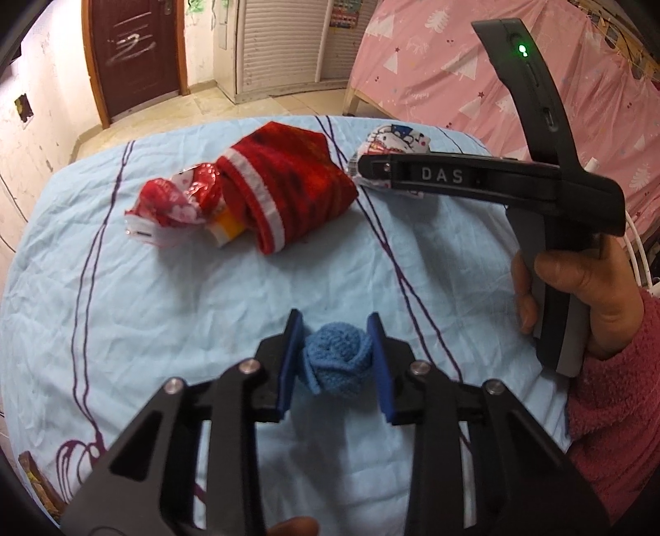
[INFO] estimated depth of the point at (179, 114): 149.5 centimetres
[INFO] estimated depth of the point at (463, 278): 16.3 centimetres
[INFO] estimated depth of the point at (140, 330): 10.5 centimetres
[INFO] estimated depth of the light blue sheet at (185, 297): 12.1 centimetres
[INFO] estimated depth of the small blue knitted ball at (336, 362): 9.3 centimetres
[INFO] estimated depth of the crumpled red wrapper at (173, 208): 11.4 centimetres
